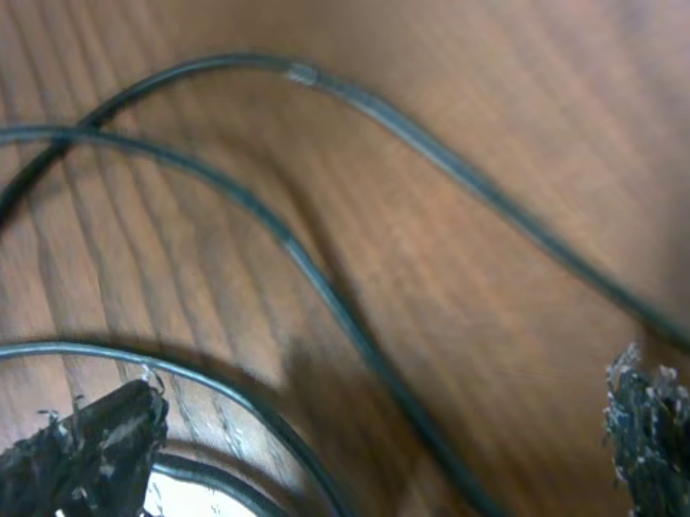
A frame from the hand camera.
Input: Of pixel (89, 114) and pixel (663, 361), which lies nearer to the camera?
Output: pixel (663, 361)
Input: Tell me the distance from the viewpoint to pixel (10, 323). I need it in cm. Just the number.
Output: 15
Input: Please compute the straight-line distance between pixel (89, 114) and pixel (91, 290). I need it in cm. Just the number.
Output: 7
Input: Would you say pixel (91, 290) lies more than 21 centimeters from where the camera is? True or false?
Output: False.
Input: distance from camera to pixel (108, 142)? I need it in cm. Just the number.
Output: 17
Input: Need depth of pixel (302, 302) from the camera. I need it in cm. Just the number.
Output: 14
